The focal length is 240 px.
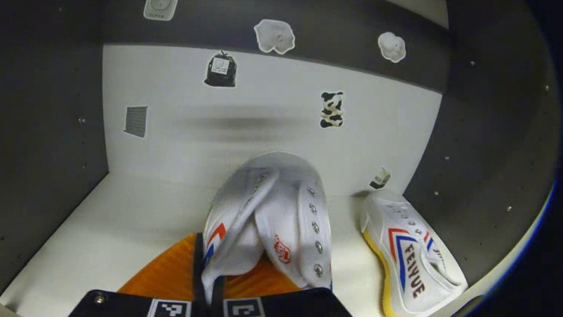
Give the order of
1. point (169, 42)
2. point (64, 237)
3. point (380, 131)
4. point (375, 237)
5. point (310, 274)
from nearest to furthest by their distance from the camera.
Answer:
point (310, 274), point (64, 237), point (169, 42), point (375, 237), point (380, 131)

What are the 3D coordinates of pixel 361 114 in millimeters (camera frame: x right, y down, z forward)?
(113, -62, 312)

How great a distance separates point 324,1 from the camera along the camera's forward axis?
222 mm

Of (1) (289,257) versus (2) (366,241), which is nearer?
(1) (289,257)

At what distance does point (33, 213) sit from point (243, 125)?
0.256 meters

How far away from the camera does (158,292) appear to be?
73 millimetres

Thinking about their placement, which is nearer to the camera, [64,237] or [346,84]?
[64,237]

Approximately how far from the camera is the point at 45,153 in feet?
0.432

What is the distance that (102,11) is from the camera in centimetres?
15.9

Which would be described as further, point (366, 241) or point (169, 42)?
point (366, 241)

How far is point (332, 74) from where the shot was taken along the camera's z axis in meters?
0.273

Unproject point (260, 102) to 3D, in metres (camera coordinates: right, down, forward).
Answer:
(-0.022, -0.075, 0.274)

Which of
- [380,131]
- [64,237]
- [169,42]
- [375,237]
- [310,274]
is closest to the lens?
[310,274]

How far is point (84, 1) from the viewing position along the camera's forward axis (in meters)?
0.121

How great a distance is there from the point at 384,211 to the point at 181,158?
274 millimetres

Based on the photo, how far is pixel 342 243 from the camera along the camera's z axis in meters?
0.279

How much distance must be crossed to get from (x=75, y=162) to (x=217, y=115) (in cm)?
18.0

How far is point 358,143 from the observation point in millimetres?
337

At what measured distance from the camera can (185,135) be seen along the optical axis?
27.6cm

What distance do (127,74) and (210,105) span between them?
111 millimetres

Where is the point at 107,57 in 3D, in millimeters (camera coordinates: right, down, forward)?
(-193, -132, 196)

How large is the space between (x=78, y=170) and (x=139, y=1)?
234mm

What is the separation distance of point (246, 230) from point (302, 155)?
21.5 cm
